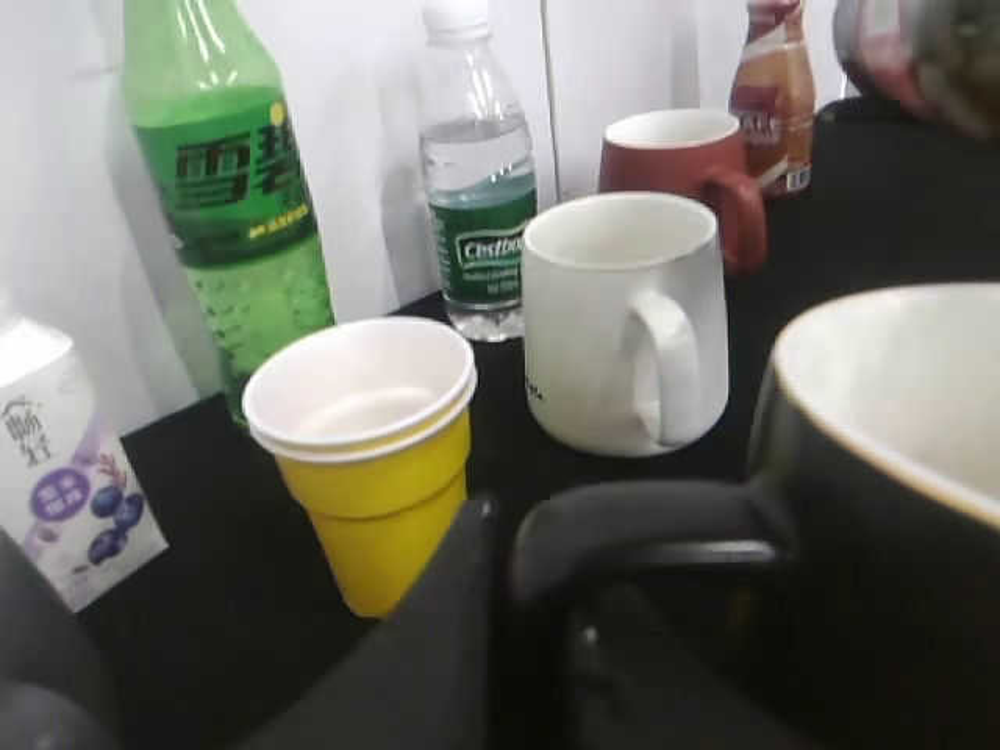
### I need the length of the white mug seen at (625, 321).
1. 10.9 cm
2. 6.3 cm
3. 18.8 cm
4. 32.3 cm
1. 10.9 cm

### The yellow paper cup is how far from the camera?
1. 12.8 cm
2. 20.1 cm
2. 20.1 cm

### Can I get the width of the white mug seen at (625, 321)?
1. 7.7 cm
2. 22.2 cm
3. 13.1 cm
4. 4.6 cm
1. 7.7 cm

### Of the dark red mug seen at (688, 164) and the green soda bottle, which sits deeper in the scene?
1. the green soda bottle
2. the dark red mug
2. the dark red mug

